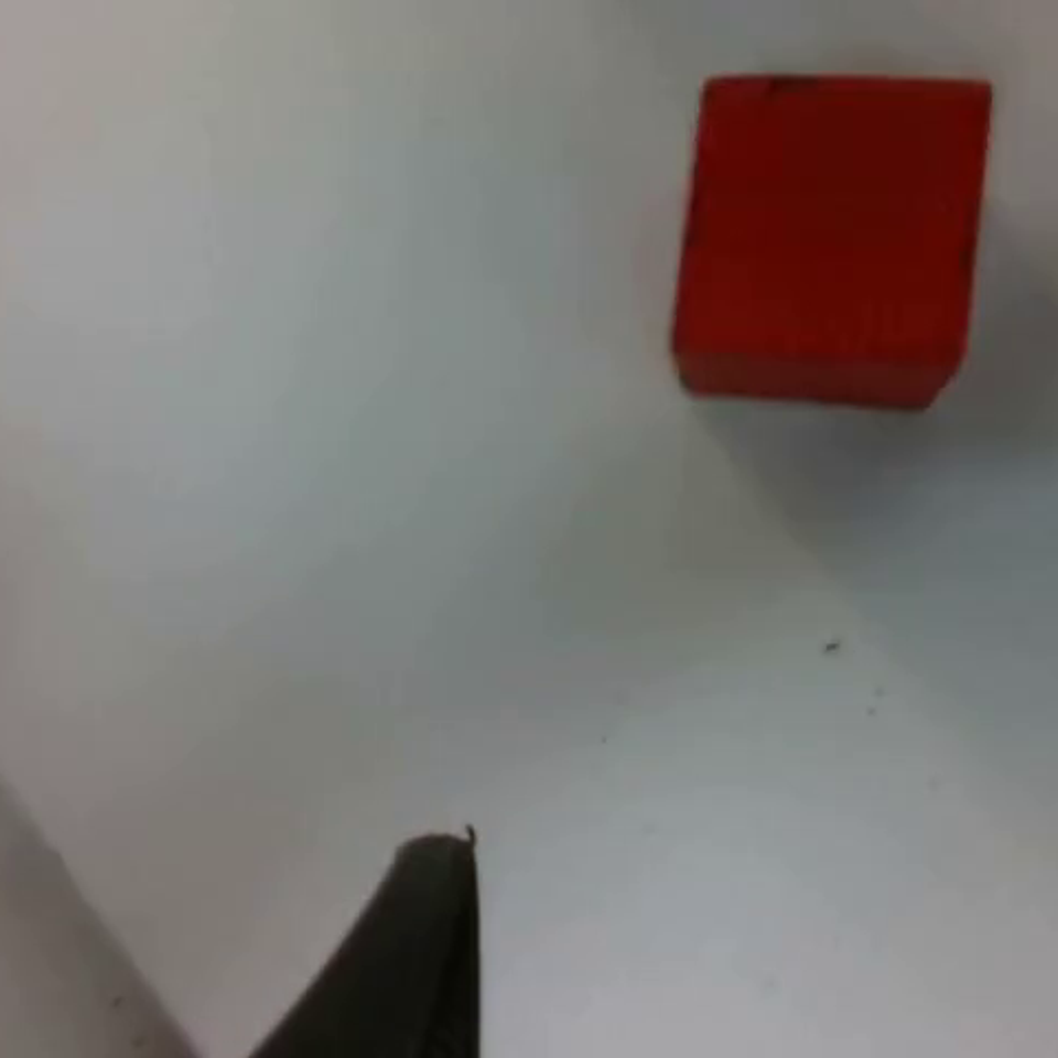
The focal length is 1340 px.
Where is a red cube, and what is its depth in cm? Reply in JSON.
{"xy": [836, 186], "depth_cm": 21.8}
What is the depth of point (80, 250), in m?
0.290
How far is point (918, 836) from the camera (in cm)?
26.3
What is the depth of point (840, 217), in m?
0.217
